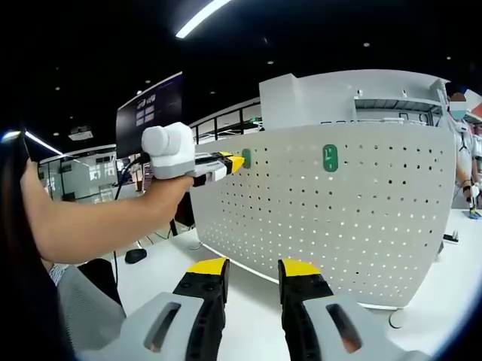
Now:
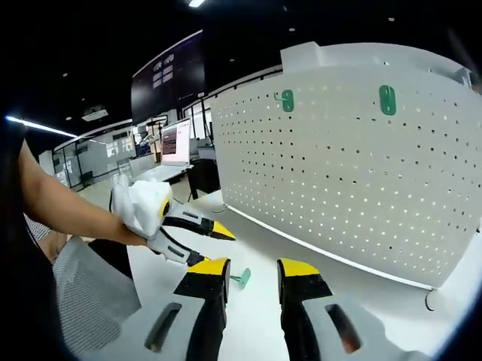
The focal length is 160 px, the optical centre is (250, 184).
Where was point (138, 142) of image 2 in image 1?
[120, 168]
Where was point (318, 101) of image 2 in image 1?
[272, 161]
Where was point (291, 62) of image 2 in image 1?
[269, 95]
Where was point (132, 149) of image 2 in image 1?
[114, 175]
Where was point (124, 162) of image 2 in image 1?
[106, 187]
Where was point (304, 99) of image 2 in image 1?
[260, 158]
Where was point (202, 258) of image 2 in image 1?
hidden
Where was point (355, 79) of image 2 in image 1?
[303, 139]
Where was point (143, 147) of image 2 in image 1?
[125, 174]
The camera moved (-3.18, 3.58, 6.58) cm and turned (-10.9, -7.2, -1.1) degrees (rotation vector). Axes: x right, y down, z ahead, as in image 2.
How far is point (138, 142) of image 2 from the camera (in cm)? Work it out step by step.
Same point in image 1: (120, 168)
Lens distortion: too large to triangulate
Depth by eye ~ 422.3 cm
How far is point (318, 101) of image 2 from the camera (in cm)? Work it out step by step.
Same point in image 1: (272, 161)
Lens distortion: too large to triangulate
Depth by eye ~ 22.3 cm
